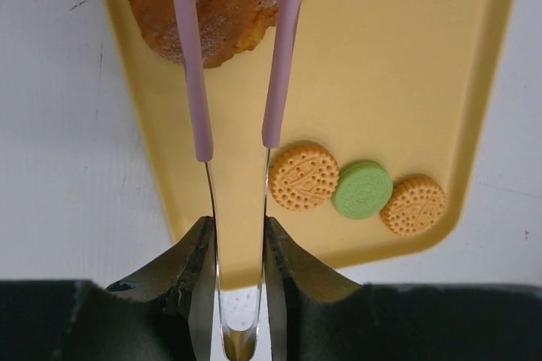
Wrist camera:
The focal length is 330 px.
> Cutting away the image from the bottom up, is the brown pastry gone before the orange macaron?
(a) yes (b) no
(b) no
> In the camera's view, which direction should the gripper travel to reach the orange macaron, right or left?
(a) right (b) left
(a) right
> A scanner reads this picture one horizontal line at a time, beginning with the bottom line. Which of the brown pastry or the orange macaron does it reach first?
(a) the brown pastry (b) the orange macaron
(b) the orange macaron
